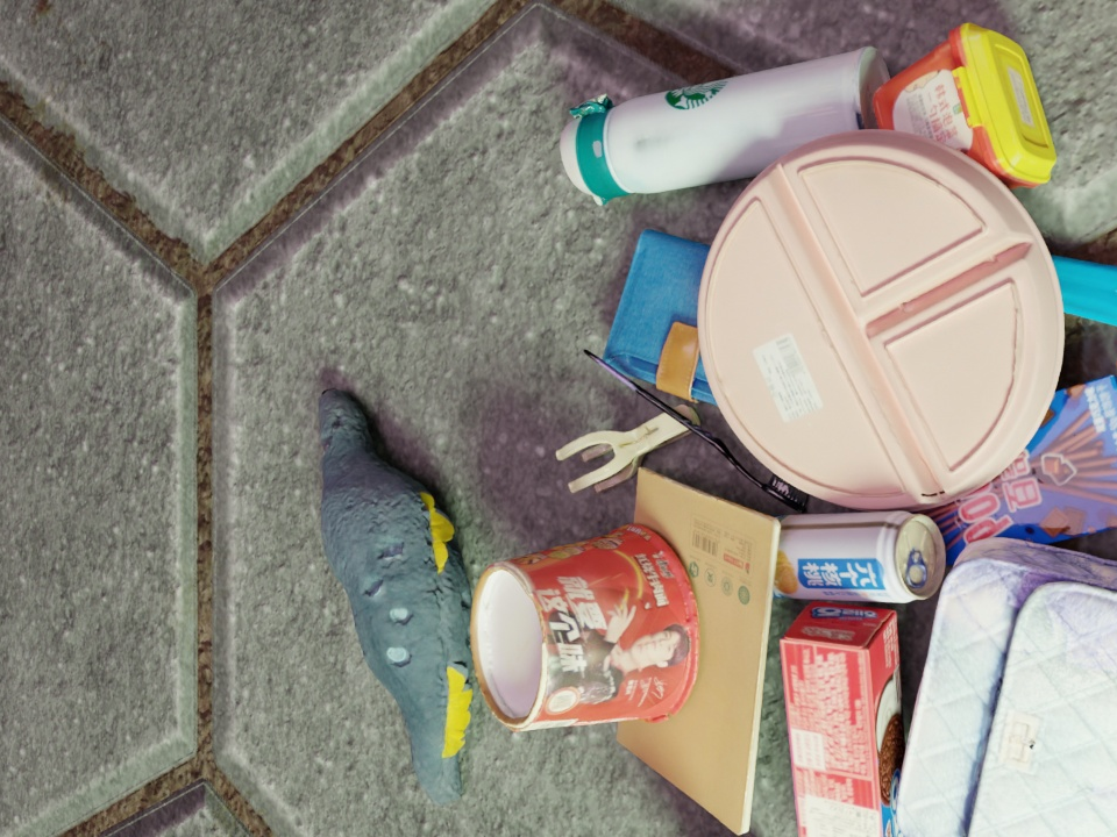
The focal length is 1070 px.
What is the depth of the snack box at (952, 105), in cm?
62.2
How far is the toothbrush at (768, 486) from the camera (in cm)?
72.5
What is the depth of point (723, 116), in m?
0.666
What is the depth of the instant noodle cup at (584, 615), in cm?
71.2
